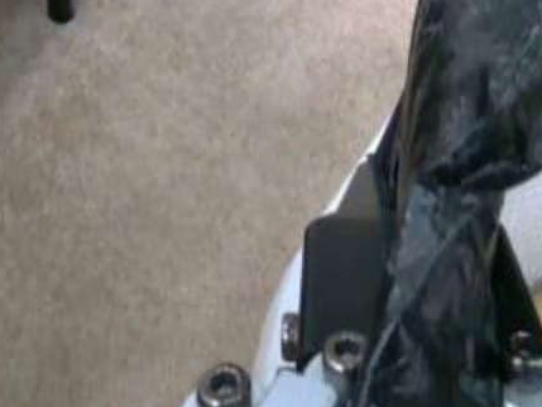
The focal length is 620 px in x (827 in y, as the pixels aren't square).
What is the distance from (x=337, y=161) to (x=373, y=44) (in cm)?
15.5

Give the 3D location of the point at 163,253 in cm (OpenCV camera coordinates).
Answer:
(-9.2, 3.2, 55.3)

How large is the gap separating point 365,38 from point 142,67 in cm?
26.1

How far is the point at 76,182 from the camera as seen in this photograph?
0.57 metres

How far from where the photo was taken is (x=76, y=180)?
1.892ft

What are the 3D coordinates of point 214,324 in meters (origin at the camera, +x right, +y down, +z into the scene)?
(-0.047, 0.075, 0.526)

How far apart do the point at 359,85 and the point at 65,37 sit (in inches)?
12.30

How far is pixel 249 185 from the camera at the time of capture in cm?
60.4

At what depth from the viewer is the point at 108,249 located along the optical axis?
0.55 metres

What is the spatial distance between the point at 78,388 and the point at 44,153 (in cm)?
18.1

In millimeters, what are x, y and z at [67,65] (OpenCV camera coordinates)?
(-201, -104, 643)

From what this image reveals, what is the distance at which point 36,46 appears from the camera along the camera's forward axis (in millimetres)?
648

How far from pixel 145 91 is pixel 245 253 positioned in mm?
174

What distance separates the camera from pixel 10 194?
561mm

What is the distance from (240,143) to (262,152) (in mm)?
22

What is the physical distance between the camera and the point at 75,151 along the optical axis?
59.2 cm

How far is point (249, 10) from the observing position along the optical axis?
726mm

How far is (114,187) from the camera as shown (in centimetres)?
57.9
